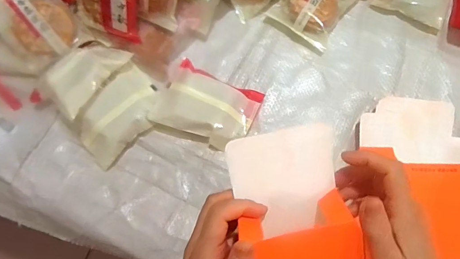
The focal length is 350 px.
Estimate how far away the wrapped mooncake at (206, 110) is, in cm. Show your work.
Edges: (159, 92), (248, 133)
Actual span: about 12.8 cm
Span in pixels = sqrt((248 - 159)^2 + (133 - 92)^2) = 98 px
Distance = focal length * actual span / span in pixels = 350 * 12.8 / 98 = 45.7 cm
